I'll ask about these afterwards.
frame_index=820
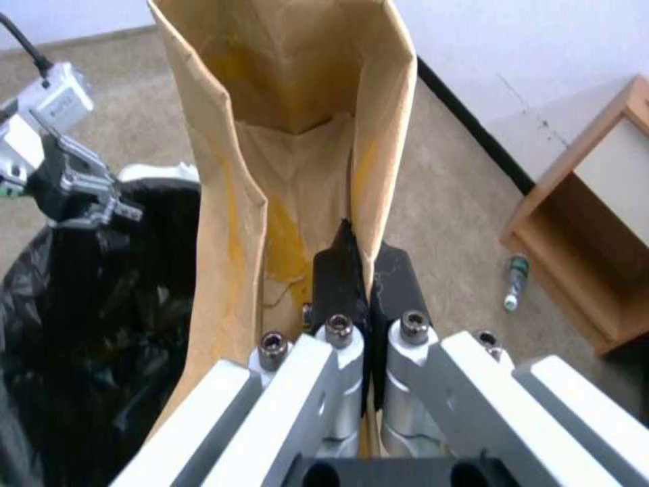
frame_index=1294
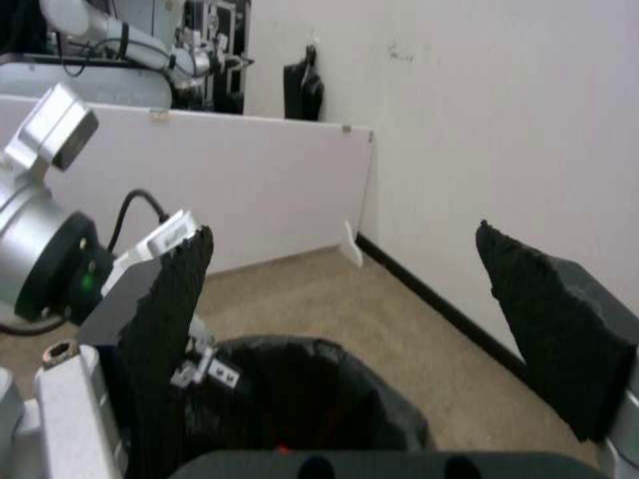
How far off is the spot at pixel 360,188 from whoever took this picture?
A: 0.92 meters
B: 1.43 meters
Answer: B
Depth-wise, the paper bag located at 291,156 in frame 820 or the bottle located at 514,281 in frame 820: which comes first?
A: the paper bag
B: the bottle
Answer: A
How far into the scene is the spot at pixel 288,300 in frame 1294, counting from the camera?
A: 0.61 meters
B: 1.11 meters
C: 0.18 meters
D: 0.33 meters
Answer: B
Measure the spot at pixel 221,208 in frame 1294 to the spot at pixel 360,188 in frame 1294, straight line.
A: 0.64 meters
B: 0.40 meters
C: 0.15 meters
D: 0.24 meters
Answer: A
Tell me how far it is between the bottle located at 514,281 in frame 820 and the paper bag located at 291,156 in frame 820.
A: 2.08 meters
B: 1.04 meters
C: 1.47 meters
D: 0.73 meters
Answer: B
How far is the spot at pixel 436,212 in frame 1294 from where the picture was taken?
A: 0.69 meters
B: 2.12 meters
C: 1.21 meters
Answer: C
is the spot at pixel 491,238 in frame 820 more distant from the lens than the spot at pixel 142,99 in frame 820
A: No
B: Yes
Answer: B
